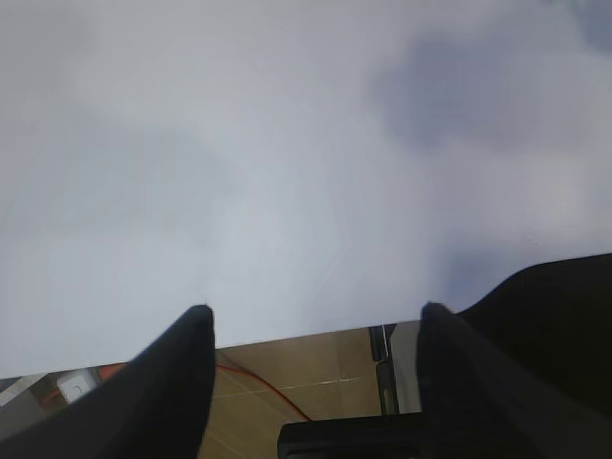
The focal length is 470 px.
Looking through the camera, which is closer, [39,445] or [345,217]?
[39,445]

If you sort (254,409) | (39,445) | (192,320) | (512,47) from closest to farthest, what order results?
(39,445) → (192,320) → (512,47) → (254,409)

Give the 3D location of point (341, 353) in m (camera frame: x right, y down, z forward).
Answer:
(0.083, 0.331, 1.115)

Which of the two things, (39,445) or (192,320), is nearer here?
(39,445)

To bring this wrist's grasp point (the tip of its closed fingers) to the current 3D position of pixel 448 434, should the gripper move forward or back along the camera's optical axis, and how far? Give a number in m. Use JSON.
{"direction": "back", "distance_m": 0.022}

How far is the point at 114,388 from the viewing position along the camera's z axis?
8.0 centimetres

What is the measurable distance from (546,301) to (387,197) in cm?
11.4

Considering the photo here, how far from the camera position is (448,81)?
28.4 centimetres

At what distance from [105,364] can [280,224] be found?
15.3 centimetres

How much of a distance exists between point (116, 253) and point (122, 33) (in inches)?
5.50

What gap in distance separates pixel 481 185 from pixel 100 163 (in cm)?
24.0

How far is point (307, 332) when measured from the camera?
0.306 metres

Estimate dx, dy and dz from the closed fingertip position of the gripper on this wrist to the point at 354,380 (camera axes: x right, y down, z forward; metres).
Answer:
(0.110, 0.363, 0.999)

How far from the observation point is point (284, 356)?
113.2 cm

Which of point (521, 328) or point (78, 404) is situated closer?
point (78, 404)

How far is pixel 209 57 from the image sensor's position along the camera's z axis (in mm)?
293

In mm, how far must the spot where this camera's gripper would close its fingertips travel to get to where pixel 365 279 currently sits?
183

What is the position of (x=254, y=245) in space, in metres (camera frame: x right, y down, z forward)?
(-0.034, 0.020, 0.303)

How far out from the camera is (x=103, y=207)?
30.8 cm

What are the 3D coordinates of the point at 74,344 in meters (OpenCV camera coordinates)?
(-0.156, 0.088, 0.319)

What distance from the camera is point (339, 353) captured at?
1.115 metres

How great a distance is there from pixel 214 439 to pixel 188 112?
1095 millimetres

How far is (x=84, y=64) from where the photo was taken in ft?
0.982

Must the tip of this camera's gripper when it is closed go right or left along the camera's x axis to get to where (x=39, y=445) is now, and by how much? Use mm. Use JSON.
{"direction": "left", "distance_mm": 38}

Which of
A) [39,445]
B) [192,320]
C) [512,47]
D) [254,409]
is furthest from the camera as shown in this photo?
[254,409]

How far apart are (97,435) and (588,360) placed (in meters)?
0.301

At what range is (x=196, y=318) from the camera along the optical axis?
0.351 feet
